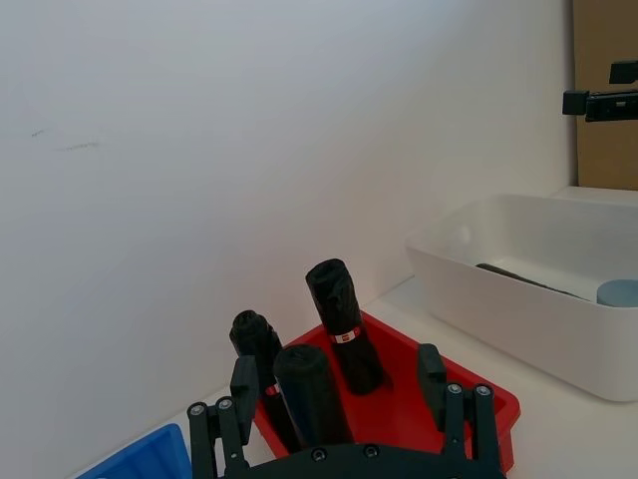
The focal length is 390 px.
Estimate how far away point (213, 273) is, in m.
0.51
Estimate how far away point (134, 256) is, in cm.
46.0
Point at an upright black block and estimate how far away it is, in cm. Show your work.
Pixel: (310, 394)
Edge pixels: (286, 404), (336, 388)
Size in pixels = sqrt((336 - 286)^2 + (404 - 388)^2) = 52 px
Real size: about 3.8 cm
Depth = focal length * real size / size in pixels = 390 * 3.8 / 52 = 28.5 cm
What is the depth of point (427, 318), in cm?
56.2
